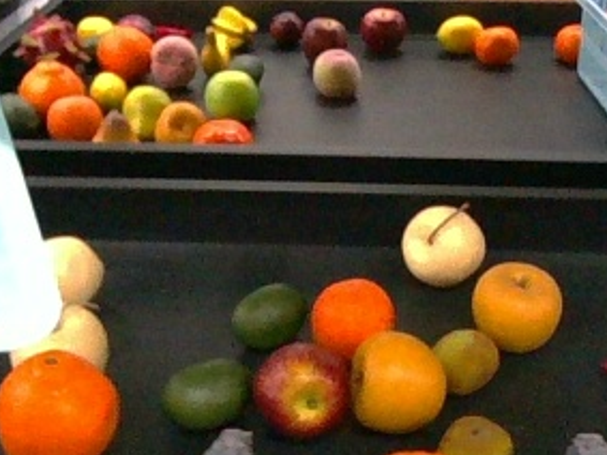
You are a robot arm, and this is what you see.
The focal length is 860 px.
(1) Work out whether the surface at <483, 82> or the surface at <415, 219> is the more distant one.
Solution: The surface at <483, 82>, I'd say.
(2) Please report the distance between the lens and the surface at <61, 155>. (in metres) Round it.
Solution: I'd estimate 1.1 meters.
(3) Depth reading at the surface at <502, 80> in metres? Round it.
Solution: Approximately 1.5 meters.
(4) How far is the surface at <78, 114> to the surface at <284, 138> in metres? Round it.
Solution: Roughly 0.3 meters.
